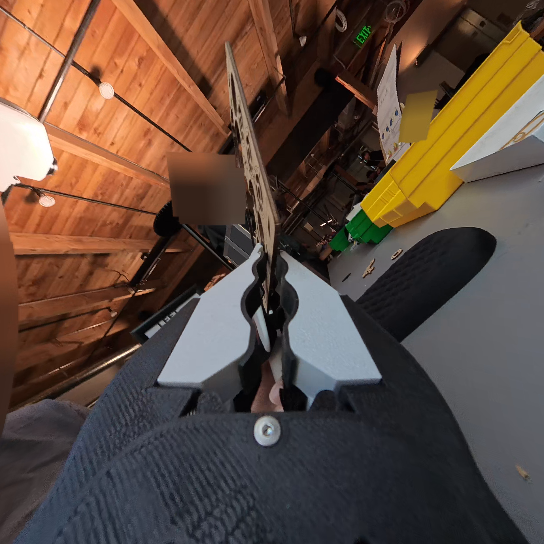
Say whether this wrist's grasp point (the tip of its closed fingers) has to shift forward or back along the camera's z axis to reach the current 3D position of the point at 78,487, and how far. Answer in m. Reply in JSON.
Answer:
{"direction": "back", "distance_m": 0.108}

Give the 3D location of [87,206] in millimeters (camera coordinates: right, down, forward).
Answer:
(-2394, -853, 2969)

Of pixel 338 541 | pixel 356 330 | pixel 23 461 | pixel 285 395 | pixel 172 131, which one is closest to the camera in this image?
pixel 338 541

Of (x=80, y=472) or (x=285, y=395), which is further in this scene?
(x=285, y=395)

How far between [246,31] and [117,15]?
68.77 inches

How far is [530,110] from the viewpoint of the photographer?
0.31m

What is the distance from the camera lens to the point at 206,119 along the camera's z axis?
138.43 inches

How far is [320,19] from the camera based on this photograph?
3.81 metres

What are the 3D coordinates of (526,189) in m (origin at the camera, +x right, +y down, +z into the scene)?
(0.229, -0.074, 0.205)

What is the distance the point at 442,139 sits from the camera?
1.191 ft

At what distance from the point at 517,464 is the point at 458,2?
8.26 m

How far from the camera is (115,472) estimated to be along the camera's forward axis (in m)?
0.04

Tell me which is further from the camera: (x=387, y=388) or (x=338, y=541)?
(x=387, y=388)

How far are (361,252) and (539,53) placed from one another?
0.52 meters

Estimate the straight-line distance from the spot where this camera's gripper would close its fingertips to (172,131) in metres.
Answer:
3.86

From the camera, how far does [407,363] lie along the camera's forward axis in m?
0.07

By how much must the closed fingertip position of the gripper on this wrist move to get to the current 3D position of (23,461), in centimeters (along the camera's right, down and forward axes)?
(-27.3, 22.3, 9.9)

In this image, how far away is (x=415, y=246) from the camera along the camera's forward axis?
27.5cm

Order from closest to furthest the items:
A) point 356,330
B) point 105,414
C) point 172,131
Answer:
point 105,414 < point 356,330 < point 172,131

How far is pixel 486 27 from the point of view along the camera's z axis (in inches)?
181.64

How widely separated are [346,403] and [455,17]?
8183 mm

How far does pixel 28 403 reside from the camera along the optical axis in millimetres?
3690

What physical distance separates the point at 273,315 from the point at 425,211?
1.187 ft

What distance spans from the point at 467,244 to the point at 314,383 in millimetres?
195

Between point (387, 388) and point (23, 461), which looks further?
point (23, 461)

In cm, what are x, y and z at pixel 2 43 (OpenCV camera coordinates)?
(-190.3, -161.0, 161.0)

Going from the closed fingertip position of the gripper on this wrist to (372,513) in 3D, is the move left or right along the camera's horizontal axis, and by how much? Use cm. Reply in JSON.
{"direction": "right", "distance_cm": 1.9}
